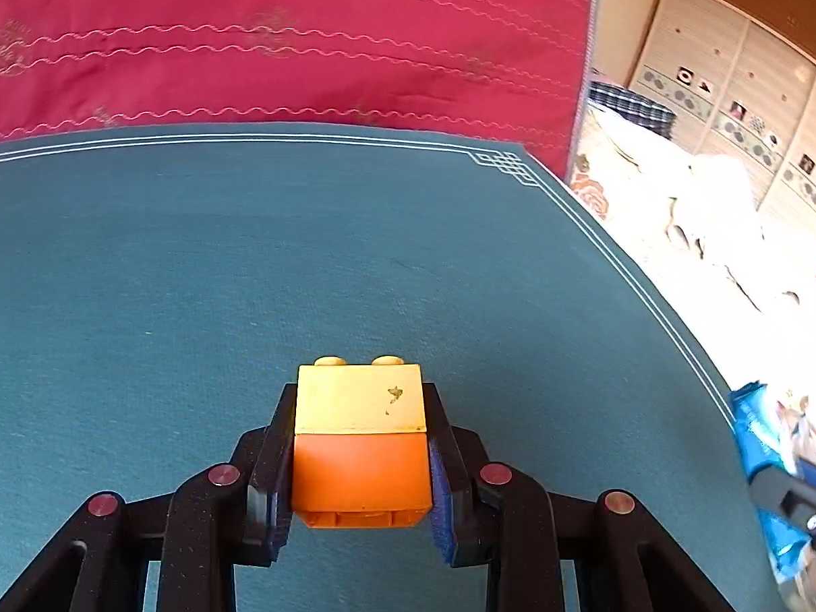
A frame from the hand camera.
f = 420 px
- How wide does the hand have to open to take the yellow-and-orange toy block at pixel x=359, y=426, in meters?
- roughly 0.032 m
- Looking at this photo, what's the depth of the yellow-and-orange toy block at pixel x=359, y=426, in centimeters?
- roughly 9.6 cm
